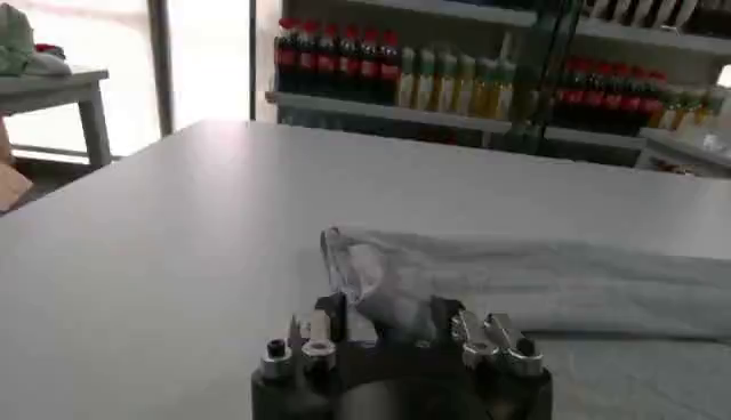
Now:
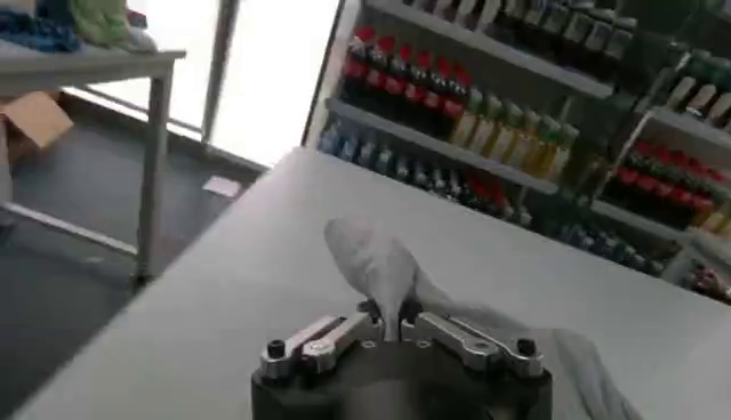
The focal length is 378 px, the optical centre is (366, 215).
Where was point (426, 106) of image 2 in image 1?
[363, 76]
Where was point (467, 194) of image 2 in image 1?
hidden
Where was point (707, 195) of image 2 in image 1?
[655, 96]
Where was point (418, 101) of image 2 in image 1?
[354, 72]
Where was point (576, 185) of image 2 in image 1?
[526, 118]
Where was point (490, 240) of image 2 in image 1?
[411, 157]
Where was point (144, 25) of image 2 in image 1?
[61, 56]
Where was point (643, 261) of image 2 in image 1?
hidden
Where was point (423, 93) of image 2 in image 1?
[357, 64]
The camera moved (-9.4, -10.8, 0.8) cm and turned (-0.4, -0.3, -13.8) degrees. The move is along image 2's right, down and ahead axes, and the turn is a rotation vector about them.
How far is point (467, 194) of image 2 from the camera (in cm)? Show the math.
Match in image 1: hidden, so can't triangulate
Depth by eye ≈ 141.9 cm
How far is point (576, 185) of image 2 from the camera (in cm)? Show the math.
Match in image 1: (526, 118)
Lens distortion: small
Without the rotation = (526, 118) rotated by (0.4, 0.3, 13.8) degrees = (547, 156)
Disparity in x = 547 - 576 = -29 px
Pixels from centre = 547 - 366 = 181 px
Depth = (focal length · move right - pixels from centre · move ahead) / disparity = (378 · (-9.4) - 181 · 0.8) / (-29) = (-3553.2 - 144.8) / (-29) = -3698 / (-29) = 127.5 cm
